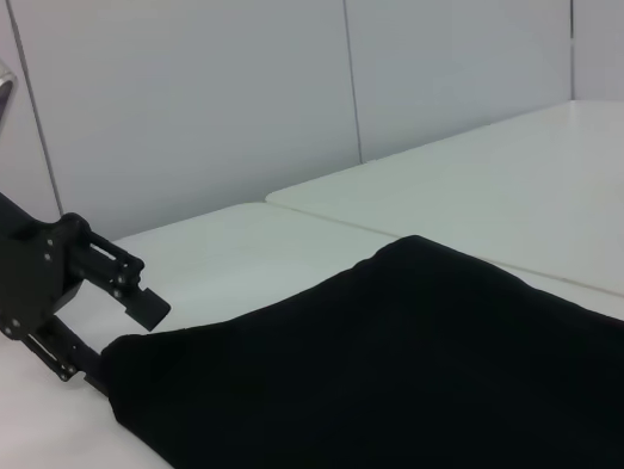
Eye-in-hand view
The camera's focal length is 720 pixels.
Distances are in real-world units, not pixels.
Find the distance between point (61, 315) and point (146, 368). 162 millimetres
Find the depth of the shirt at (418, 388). 386 millimetres
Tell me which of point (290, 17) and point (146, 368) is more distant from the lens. Point (290, 17)
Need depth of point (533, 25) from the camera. 1069 millimetres
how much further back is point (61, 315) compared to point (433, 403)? 195 millimetres
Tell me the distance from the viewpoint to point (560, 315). 447 millimetres
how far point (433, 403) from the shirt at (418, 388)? 16 millimetres
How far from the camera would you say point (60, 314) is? 570 millimetres
